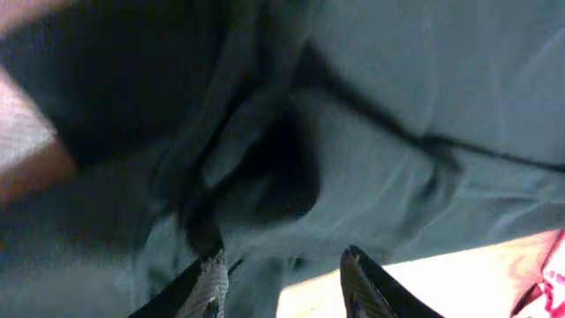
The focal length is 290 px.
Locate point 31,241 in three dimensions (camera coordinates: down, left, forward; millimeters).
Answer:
(33, 102, 115)

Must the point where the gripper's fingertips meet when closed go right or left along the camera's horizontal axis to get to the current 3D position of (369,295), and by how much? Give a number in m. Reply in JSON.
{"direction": "right", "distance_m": 0.021}

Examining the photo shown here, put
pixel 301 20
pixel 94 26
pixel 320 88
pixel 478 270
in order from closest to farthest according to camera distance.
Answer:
pixel 94 26
pixel 301 20
pixel 320 88
pixel 478 270

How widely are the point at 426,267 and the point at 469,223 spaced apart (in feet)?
0.213

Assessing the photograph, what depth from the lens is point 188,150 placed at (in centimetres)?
13.1

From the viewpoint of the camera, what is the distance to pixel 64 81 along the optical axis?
0.106 metres

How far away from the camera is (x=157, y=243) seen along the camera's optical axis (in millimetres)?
141

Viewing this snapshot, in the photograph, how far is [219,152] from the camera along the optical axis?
0.139 metres

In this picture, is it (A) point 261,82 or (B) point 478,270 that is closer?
(A) point 261,82

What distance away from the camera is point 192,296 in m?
0.064

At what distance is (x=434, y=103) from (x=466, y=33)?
49mm

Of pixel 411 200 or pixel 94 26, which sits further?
pixel 411 200

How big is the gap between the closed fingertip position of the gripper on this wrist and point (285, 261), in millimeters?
99

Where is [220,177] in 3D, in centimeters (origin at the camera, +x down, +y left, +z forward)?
(0.9, 3.2, 14.5)

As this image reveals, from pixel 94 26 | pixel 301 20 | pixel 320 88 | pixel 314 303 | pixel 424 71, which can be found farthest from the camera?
pixel 314 303

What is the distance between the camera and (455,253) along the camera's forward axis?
1.018 ft

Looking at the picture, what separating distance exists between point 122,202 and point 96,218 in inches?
0.48

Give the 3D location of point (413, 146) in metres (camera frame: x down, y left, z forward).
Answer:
(-0.010, -0.096, 0.212)

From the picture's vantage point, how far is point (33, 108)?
4.18 inches

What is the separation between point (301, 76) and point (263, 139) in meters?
0.037

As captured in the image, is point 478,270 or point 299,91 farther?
point 478,270

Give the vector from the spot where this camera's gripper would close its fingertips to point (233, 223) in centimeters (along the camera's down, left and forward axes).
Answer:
(-0.1, 2.5, 5.3)

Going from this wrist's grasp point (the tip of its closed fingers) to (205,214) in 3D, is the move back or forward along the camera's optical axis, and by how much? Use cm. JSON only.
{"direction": "forward", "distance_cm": 5.1}

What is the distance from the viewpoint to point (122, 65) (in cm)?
11.1

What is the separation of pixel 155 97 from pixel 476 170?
10.84 inches

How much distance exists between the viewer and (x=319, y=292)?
222 millimetres

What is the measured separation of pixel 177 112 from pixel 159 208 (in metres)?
0.047
